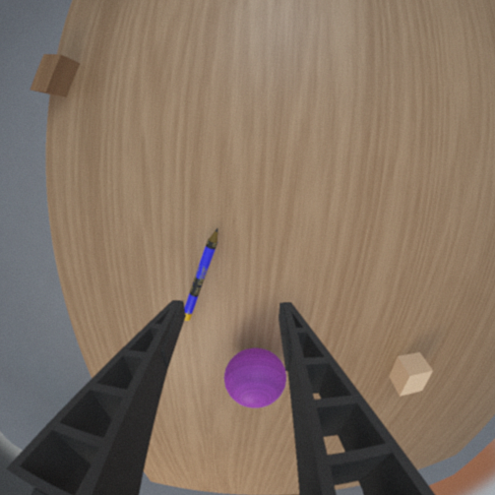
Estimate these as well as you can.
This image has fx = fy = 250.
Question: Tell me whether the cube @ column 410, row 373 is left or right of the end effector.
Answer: right

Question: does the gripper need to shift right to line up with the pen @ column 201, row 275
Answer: nope

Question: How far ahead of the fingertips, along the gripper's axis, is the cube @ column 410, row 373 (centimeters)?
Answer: 6 cm

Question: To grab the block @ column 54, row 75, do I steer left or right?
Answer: left

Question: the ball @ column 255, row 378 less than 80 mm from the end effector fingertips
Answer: nope

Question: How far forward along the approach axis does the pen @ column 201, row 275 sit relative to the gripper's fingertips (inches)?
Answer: 4 in

